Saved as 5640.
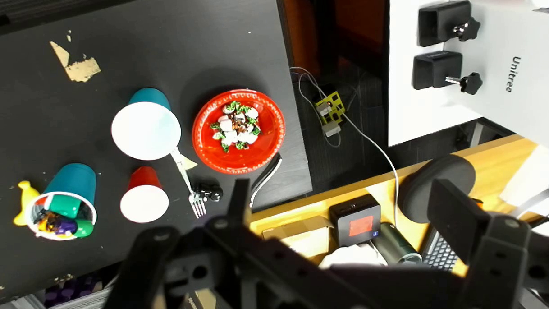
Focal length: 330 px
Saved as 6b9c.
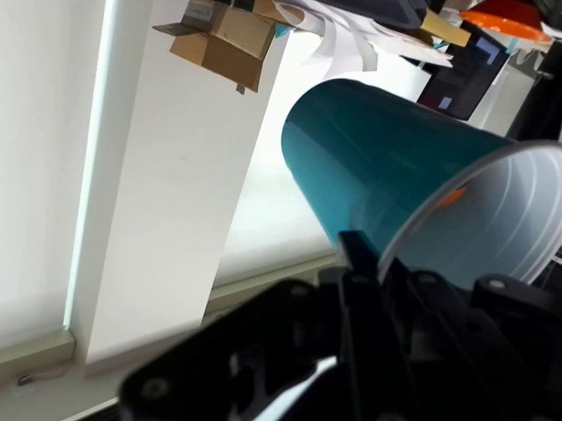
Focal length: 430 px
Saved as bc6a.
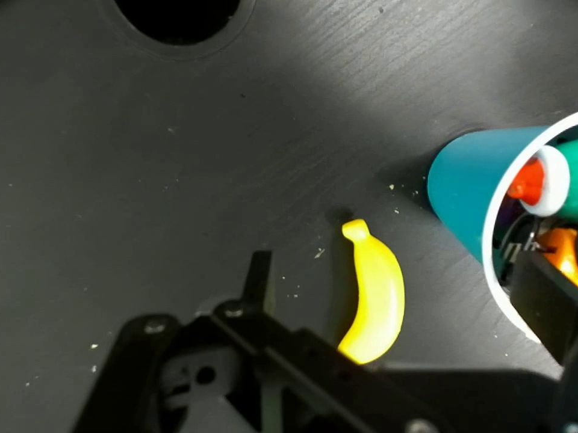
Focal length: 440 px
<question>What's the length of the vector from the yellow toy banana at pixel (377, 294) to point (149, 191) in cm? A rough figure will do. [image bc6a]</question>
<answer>approximately 16 cm</answer>
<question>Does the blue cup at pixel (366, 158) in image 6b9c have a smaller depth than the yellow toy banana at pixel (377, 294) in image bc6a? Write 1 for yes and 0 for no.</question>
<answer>1</answer>
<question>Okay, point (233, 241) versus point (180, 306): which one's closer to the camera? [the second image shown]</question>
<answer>point (180, 306)</answer>
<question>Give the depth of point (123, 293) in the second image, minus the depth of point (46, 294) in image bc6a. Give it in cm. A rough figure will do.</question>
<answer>136 cm</answer>
